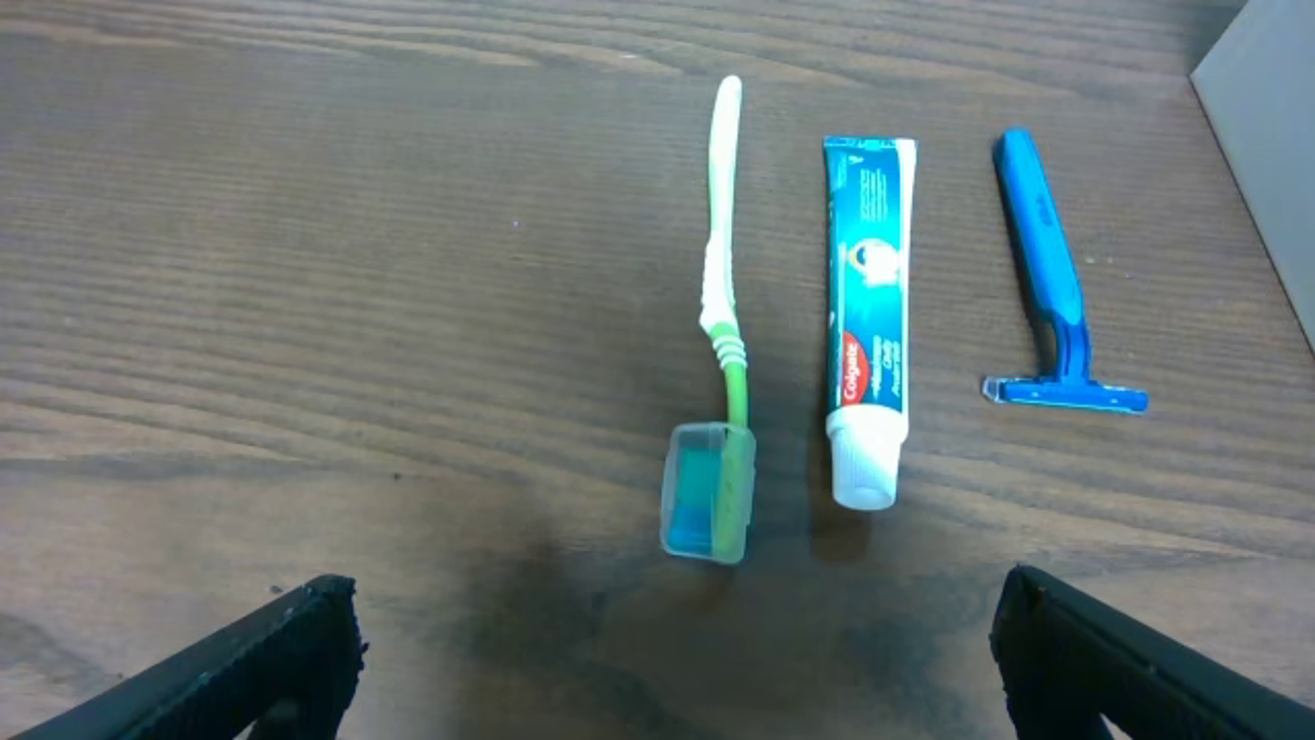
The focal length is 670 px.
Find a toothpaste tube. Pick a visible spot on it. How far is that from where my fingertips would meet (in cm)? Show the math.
Where the fingertips would meet: at (654, 607), depth ≈ 9.5 cm
Toothpaste tube: at (870, 163), depth ≈ 23.3 cm
Ahead = object depth - fingertip depth = 23.3 - 9.5 = 13.8 cm
Right of the fingertips ≈ 7.4 cm
Down from the fingertips ≈ -10.7 cm
Total distance = √(ahead² + right² + down²) = √(13.8² + 7.4² + (-10.7)²) = 19.0 cm
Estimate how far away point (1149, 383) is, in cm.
20.3
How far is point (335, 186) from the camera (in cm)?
24.8
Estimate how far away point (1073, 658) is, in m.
0.07
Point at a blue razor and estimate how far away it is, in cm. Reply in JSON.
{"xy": [1065, 389], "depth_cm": 19.3}
